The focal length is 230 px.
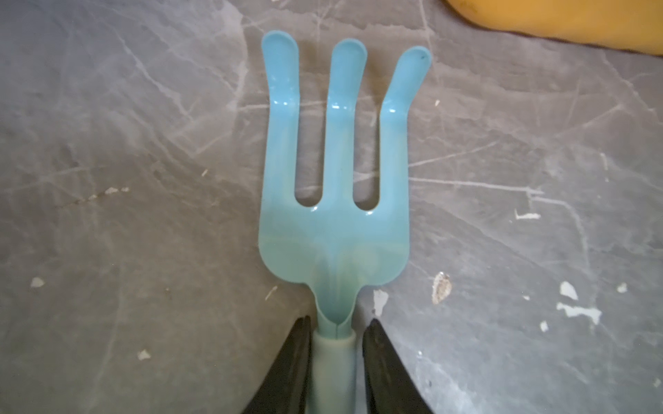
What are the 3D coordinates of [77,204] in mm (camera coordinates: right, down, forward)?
(-107, 2, 96)

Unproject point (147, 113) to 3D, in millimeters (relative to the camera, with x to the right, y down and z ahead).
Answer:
(-83, -36, 103)

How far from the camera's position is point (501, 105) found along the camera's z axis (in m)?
0.12

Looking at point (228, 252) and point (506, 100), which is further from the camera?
point (506, 100)

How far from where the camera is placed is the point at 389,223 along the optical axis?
10.5cm

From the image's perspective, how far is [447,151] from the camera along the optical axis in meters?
0.12

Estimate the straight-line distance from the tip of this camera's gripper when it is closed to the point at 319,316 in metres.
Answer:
0.008

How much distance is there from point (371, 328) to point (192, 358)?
74 mm

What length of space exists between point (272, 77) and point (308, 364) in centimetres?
11.1

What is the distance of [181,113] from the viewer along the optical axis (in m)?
0.10

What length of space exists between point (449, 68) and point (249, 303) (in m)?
0.14

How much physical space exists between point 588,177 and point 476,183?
6.3 cm

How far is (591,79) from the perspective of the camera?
127 mm

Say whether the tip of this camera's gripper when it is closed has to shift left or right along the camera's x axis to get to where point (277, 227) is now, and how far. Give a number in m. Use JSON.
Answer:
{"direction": "left", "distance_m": 0.024}

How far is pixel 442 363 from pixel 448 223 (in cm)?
5.9

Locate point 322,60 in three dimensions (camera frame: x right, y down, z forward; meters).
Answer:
(-0.005, -0.065, 0.114)

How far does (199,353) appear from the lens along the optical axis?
0.311 feet

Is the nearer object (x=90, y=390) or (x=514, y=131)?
(x=90, y=390)

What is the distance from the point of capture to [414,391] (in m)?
0.06

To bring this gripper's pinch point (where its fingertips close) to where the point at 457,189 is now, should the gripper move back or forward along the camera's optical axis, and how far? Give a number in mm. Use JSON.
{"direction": "forward", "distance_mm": 18}

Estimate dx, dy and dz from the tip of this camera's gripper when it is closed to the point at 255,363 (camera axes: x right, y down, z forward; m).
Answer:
(-0.032, 0.013, 0.001)

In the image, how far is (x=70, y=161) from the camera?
9.8cm

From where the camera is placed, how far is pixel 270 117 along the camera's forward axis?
0.11m

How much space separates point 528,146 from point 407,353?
0.11 m
